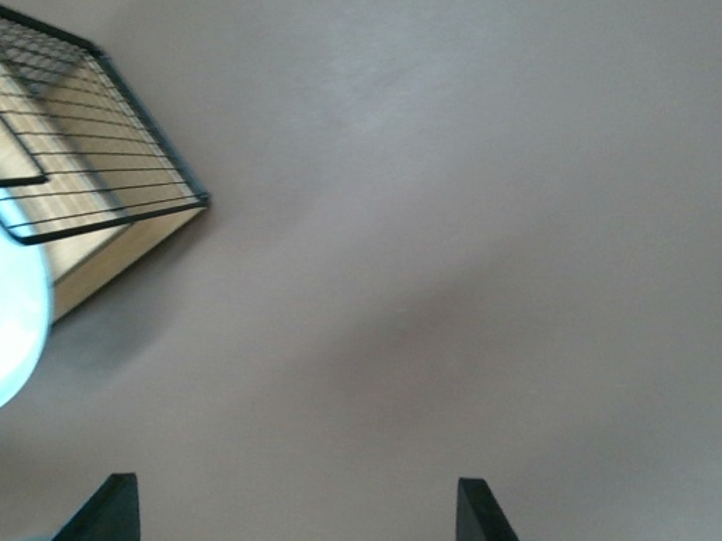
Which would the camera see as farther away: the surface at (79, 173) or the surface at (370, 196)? surface at (370, 196)
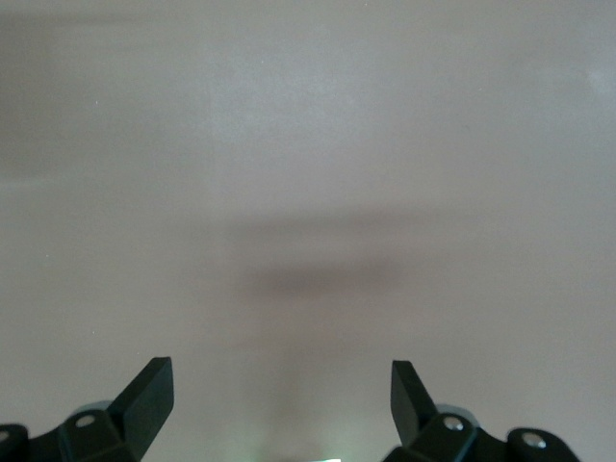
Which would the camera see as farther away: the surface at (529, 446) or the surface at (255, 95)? surface at (255, 95)
